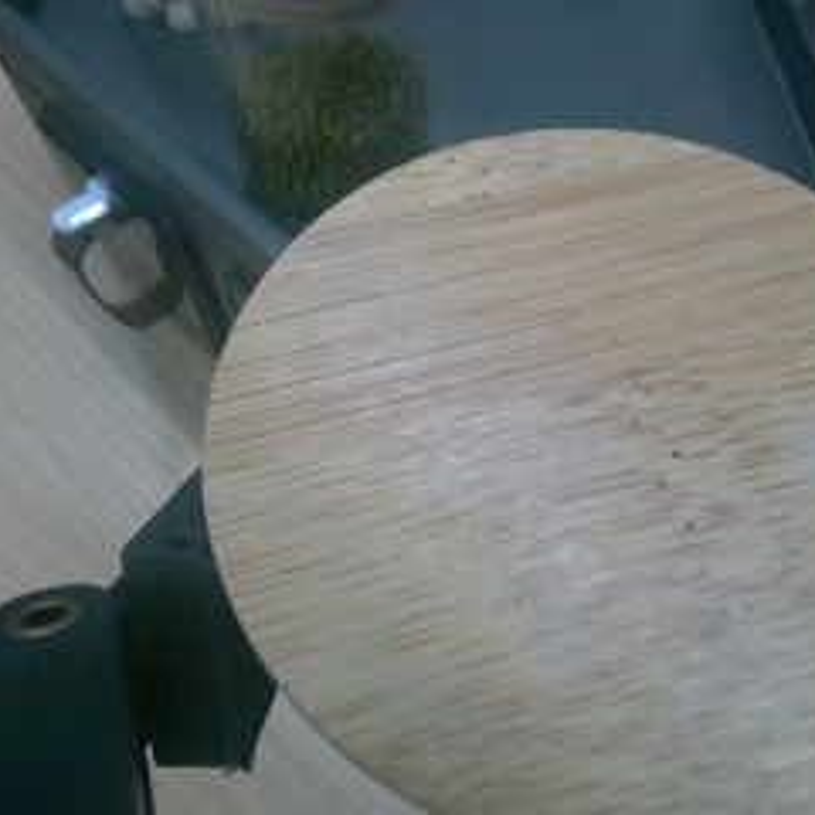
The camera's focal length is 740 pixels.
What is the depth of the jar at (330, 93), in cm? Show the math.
Real size ≈ 5.5 cm
Opposite edges: (234, 119), (421, 70)
Apparent size = sqrt((421 - 234)^2 + (119 - 70)^2) = 193 px
Depth = focal length * real size / apparent size = 740 * 5.5 / 193 = 21.1 cm
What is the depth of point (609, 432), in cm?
5.7
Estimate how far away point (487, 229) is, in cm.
6.4
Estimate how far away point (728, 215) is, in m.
0.064
